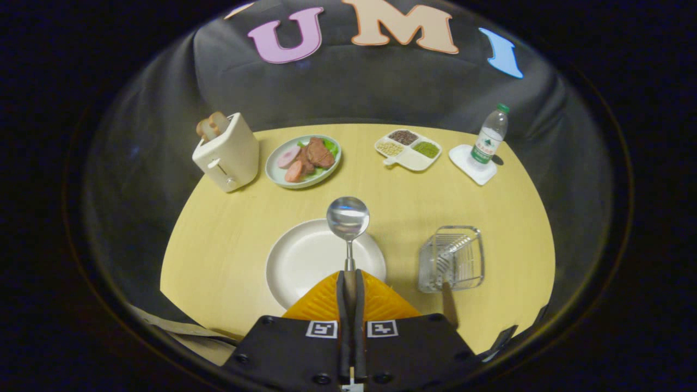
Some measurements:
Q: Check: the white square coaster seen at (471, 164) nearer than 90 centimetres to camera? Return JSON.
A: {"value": true}
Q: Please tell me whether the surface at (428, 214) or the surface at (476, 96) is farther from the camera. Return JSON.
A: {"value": "surface at (476, 96)"}
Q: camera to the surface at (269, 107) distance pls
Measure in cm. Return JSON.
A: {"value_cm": 57.1}
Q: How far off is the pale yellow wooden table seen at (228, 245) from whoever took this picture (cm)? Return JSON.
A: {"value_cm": 33.6}
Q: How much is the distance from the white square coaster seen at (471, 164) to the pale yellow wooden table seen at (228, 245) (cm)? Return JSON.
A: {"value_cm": 66.8}
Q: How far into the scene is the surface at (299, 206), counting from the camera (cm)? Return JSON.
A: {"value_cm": 38.0}
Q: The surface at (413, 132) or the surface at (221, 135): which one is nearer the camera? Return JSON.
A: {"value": "surface at (221, 135)"}
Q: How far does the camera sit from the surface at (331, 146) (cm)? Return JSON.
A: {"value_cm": 46.9}
